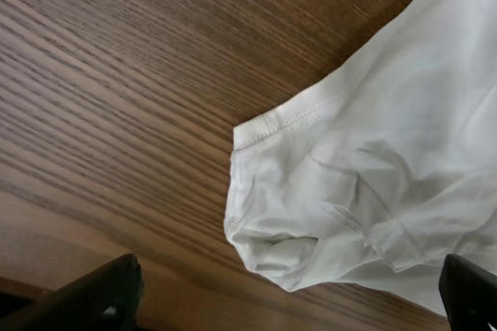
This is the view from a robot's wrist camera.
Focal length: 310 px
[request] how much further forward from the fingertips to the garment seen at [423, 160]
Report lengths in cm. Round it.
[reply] 11
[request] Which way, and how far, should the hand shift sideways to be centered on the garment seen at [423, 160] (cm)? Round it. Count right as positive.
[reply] 8
